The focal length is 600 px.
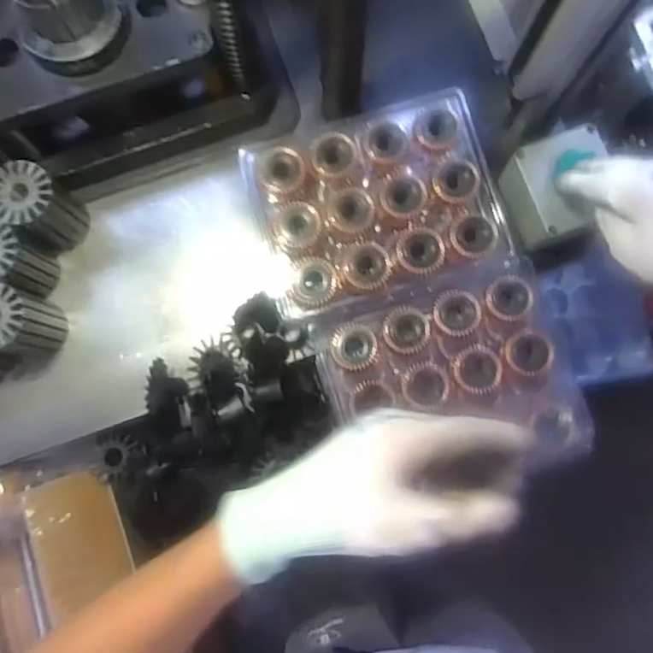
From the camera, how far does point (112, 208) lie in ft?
1.855

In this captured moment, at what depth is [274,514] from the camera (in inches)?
12.78

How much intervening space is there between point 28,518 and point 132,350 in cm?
16.5

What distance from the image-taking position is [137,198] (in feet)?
1.851

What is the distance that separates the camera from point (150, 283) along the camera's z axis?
55.5cm

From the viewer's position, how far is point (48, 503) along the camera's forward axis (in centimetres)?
52.5

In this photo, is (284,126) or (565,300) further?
(565,300)

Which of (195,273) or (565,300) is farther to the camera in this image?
(565,300)

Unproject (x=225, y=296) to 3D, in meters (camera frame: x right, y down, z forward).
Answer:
(-0.093, -0.028, 0.551)

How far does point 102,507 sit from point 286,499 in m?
0.292

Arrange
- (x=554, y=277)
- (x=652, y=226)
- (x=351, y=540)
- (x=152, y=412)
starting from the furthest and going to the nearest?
(x=554, y=277), (x=152, y=412), (x=652, y=226), (x=351, y=540)

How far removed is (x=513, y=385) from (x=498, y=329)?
49mm

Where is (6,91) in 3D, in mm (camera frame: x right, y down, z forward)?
(-247, -181, 466)

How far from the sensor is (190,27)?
18.45 inches

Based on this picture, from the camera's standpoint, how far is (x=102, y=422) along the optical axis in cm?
54.0

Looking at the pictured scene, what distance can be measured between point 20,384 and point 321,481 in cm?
35.0

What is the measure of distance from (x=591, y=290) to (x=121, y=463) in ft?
2.225

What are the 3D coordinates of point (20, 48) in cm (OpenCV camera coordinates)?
(-23.7, -21.5, 46.5)

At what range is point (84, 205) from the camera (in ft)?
1.839

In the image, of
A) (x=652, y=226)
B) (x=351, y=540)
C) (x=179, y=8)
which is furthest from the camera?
(x=179, y=8)

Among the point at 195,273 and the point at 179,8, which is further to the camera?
the point at 195,273

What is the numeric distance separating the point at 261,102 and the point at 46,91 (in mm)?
189

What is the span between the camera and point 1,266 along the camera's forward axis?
0.476 meters
